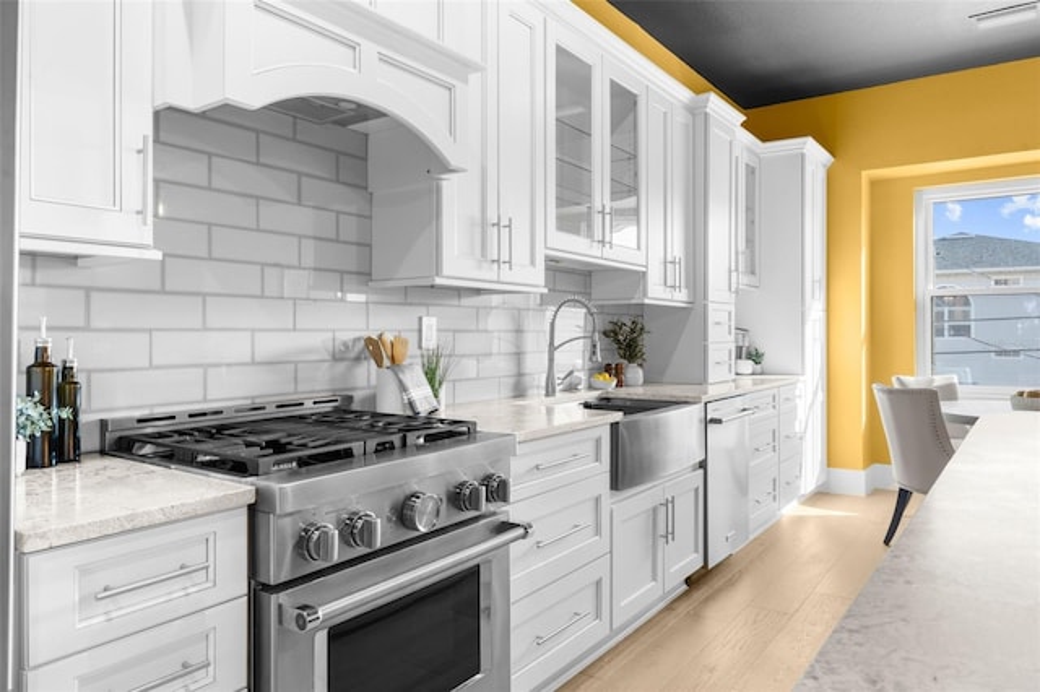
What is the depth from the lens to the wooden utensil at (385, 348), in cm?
241.6
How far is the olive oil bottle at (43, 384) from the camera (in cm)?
160.9
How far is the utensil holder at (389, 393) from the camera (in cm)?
237.3
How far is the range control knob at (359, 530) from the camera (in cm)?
154.8
